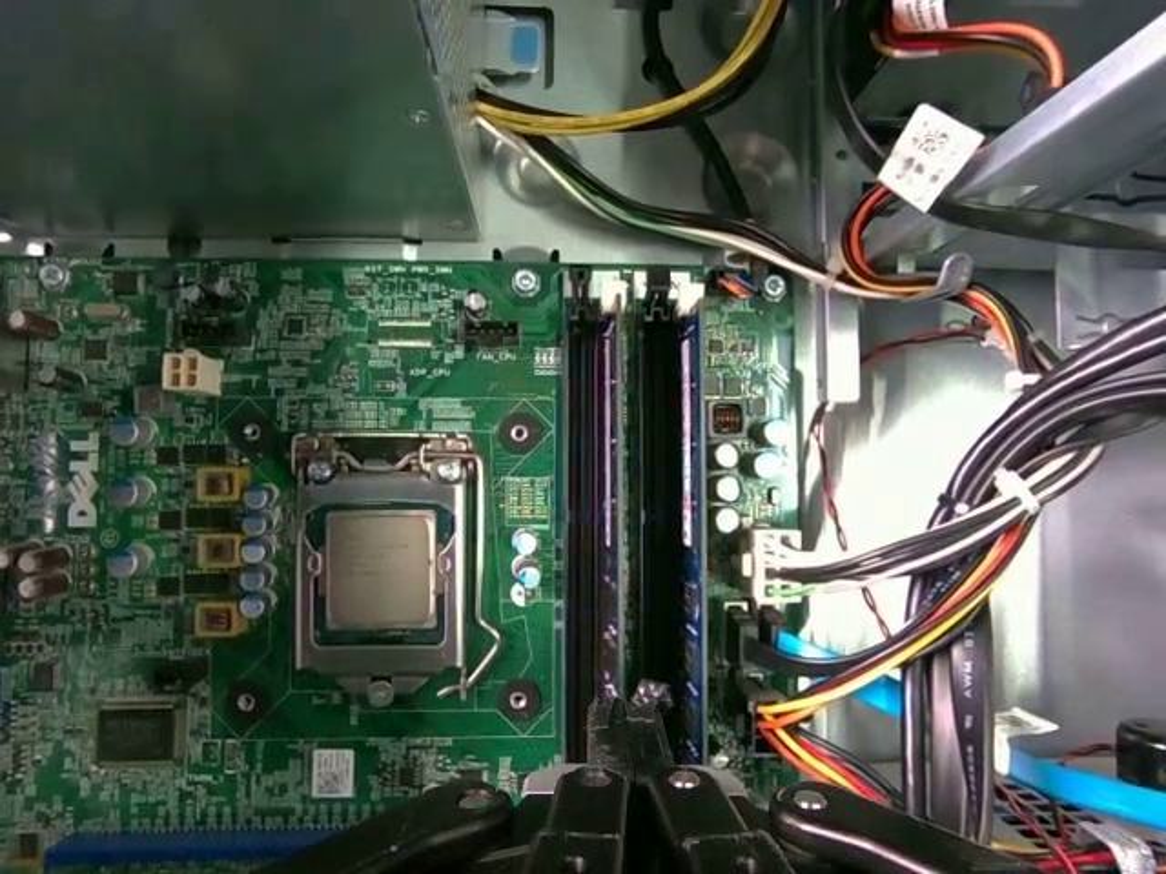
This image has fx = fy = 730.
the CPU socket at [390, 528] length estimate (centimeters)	7.4
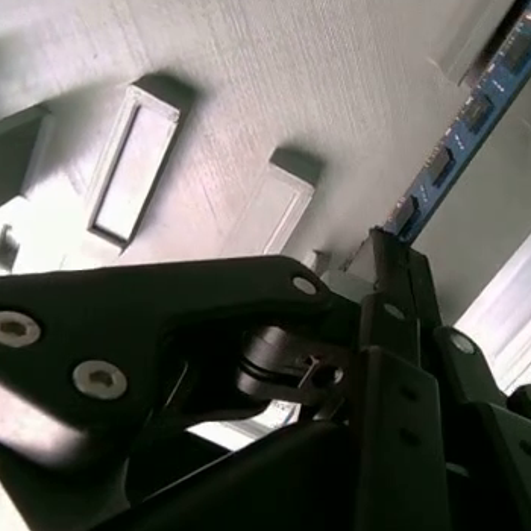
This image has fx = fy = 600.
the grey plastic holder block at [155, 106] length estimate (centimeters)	5.9
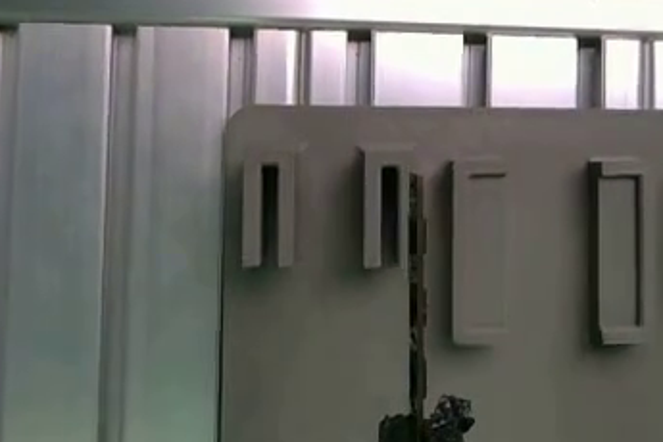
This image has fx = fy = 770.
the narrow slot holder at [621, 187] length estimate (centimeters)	5.9
